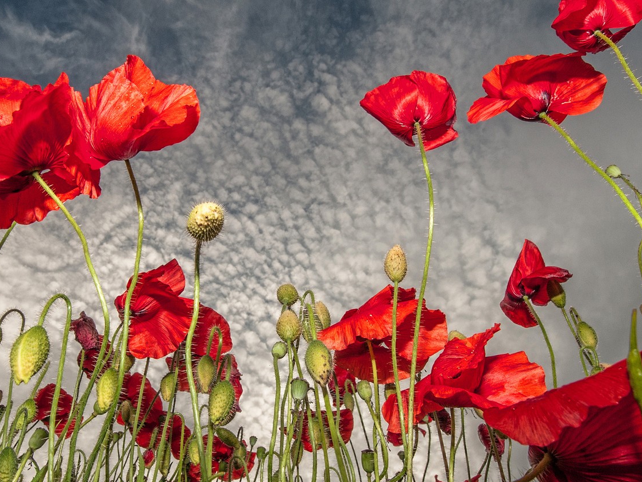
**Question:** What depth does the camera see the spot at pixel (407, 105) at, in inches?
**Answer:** Approximately 12 inches

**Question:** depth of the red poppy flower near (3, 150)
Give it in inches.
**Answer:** Approximately 8 inches

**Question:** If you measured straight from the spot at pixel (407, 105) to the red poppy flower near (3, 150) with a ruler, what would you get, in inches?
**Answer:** Approximately 7 inches

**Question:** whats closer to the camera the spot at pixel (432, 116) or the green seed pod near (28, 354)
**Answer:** The green seed pod near (28, 354)

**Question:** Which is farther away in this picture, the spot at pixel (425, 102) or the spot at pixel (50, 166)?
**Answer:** The spot at pixel (425, 102)

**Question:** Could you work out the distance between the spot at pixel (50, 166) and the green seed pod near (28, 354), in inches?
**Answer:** Approximately 3 inches

